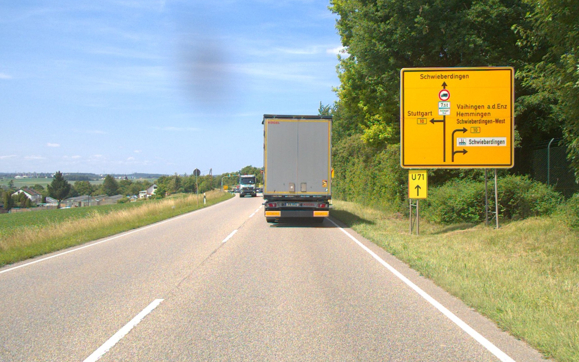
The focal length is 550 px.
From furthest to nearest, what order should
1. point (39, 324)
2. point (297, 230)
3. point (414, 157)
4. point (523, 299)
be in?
point (297, 230)
point (414, 157)
point (523, 299)
point (39, 324)

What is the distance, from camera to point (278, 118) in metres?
19.9

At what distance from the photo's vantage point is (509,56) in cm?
2222

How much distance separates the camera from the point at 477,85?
17.2 meters

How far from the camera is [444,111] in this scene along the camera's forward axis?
56.9ft

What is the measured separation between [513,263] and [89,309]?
7.34 meters

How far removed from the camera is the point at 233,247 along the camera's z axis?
13.8 metres

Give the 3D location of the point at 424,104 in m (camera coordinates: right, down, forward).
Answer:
(4.29, -2.31, 17.40)

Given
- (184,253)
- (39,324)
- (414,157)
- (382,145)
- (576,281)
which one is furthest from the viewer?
(382,145)

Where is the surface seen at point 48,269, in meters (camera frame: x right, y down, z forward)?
(-4.81, 1.68, 11.17)

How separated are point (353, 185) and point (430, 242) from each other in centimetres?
2867

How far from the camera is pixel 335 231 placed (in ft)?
61.0

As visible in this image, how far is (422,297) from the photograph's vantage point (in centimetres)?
780

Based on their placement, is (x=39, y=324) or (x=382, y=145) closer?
(x=39, y=324)

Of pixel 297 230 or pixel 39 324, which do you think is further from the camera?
pixel 297 230

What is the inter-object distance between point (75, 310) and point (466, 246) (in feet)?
31.6

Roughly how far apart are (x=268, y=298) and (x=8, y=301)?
3642mm

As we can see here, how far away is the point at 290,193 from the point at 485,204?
6.89m

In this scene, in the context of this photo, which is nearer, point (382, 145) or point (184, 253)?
point (184, 253)

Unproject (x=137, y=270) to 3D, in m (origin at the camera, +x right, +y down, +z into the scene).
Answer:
(-2.82, 1.59, 10.34)

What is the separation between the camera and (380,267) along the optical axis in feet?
34.8

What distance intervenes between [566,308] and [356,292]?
2784mm

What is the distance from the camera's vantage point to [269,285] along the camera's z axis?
8721mm
